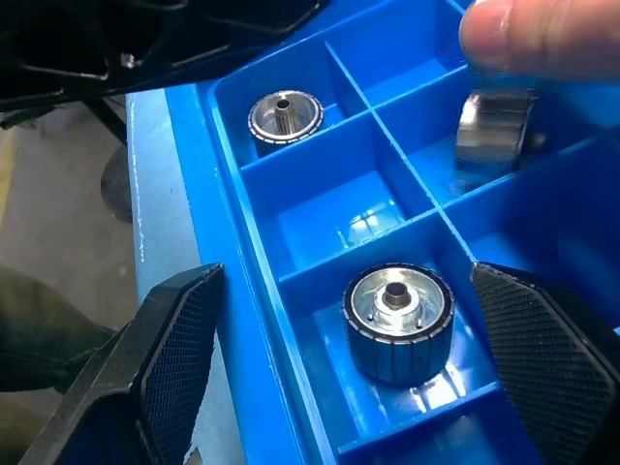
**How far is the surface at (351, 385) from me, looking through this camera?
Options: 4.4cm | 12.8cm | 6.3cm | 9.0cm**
12.8cm

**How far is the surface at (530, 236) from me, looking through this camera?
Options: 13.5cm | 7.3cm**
13.5cm

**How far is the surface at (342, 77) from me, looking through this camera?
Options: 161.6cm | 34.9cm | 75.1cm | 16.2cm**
16.2cm

